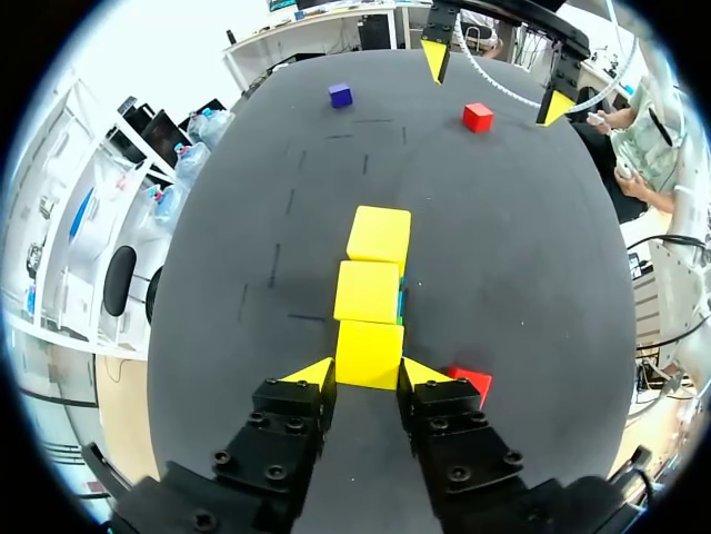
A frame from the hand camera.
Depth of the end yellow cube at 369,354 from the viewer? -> Somewhere near 106 millimetres.
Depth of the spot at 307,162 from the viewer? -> Somewhere near 268 millimetres.
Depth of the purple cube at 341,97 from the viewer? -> Somewhere near 288 millimetres.
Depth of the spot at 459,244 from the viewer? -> Somewhere near 208 millimetres.
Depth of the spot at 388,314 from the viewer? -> Somewhere near 111 millimetres.
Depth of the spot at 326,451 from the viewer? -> Somewhere near 164 millimetres.
